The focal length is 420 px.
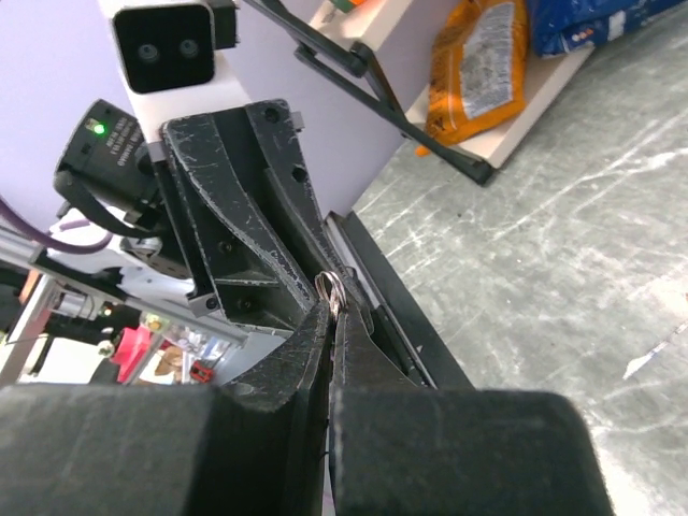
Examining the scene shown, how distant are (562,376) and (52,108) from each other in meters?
0.696

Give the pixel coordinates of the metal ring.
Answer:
[330,288]

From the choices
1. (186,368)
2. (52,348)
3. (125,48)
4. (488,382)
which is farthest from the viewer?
(52,348)

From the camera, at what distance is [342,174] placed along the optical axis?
75.5cm

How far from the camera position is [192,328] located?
31.33 inches

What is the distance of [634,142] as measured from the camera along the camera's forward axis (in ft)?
1.285

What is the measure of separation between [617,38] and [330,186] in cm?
46.2

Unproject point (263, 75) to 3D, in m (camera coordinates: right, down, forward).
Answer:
(-0.133, -0.272, 0.637)

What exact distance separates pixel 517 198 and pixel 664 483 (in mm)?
291

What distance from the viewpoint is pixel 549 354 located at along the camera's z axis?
0.365 metres

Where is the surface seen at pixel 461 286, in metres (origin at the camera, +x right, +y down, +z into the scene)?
(0.123, 0.034, 0.475)

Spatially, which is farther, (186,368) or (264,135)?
(186,368)

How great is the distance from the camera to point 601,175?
0.403m

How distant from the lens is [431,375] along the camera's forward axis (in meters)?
0.457

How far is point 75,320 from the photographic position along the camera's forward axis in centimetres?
120.4

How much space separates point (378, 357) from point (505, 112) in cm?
45.7

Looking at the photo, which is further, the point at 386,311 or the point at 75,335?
the point at 75,335

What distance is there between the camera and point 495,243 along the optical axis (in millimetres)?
466
